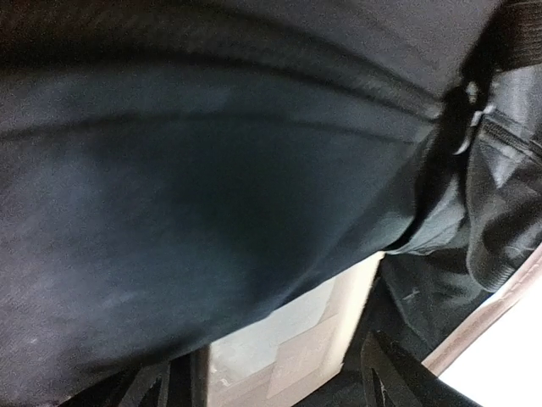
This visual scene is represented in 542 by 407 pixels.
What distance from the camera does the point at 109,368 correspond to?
55 millimetres

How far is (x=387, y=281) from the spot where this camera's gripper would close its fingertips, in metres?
0.14

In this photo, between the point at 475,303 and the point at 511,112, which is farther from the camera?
the point at 475,303

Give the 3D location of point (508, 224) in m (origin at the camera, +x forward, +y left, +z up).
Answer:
(0.146, -0.161, -0.013)

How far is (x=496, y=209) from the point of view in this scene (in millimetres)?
152

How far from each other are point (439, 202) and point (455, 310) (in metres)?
0.12

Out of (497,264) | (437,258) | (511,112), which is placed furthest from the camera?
(437,258)

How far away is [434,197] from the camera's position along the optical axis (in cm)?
11.2

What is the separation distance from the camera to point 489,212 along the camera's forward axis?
0.383ft

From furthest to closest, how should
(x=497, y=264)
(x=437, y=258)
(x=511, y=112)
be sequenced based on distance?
(x=437, y=258), (x=497, y=264), (x=511, y=112)

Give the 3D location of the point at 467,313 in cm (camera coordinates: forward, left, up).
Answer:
(17.3, -15.3, -8.2)

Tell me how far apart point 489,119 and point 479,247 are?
0.09 metres

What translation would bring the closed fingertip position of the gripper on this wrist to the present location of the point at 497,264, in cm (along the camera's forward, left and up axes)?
(5.7, -15.7, 1.1)

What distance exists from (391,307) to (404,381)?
15.5 centimetres

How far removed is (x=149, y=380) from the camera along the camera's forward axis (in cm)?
7.5

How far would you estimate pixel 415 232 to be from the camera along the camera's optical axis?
0.12m

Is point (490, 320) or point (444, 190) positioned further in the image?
point (490, 320)

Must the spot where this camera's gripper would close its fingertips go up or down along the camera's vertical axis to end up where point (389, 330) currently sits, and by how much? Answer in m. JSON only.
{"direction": "down", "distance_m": 0.047}

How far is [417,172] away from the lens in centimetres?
10.6

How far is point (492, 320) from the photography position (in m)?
0.16

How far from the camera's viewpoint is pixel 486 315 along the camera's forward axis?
0.16m

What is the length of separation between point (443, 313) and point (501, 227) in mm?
79

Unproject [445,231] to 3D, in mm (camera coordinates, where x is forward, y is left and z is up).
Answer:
(130, -93, -14)

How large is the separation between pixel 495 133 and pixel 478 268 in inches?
3.82

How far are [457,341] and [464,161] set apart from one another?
16.2cm

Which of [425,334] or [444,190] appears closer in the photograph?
[444,190]
